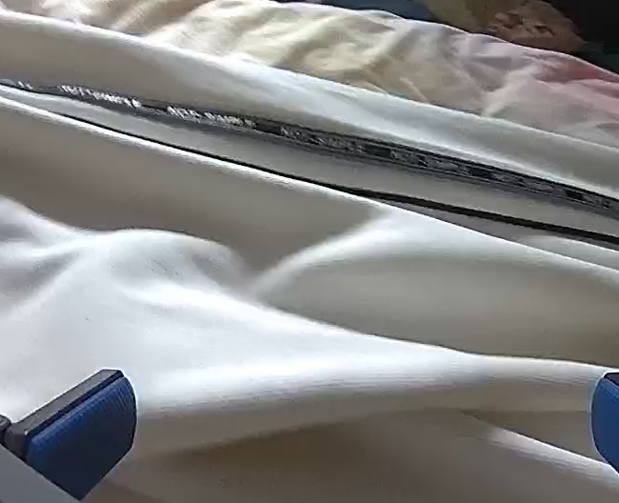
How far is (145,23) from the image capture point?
1.548ft

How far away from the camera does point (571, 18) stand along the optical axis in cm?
117.7

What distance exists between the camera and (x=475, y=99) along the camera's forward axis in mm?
503

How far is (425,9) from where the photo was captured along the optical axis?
1.228 metres

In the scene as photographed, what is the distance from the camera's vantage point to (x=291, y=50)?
1.615 feet

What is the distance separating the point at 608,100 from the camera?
531 millimetres

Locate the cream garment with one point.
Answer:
(72, 231)
